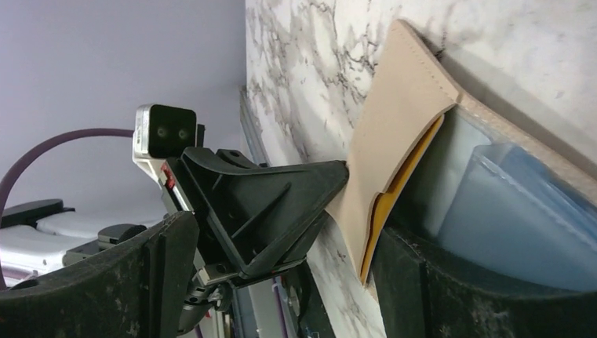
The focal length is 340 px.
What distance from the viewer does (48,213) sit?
43.3cm

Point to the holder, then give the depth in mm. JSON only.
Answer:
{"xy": [396, 117], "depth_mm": 129}

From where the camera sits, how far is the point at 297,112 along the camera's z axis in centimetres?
28.1

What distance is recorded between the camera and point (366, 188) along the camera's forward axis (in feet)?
0.497

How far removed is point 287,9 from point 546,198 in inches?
9.60

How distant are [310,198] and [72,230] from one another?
1.127ft

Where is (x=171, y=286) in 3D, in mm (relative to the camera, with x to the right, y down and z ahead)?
(-45, 41, 118)

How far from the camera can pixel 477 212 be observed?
106 mm

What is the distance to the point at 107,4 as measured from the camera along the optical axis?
449 mm

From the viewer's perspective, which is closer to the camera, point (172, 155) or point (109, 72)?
point (172, 155)

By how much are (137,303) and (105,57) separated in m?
0.502

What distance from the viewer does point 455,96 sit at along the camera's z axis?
0.327 feet

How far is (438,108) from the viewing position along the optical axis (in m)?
0.107

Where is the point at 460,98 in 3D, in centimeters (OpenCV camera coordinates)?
(4.7, -2.0, 9.9)

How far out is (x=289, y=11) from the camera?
10.57 inches

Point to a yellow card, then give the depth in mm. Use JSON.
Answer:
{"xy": [396, 190], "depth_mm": 132}

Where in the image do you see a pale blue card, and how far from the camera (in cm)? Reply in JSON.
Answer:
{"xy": [522, 227], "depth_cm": 9.1}

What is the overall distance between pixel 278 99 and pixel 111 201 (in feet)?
1.557

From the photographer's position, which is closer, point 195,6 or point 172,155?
point 172,155

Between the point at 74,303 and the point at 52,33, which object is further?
the point at 52,33
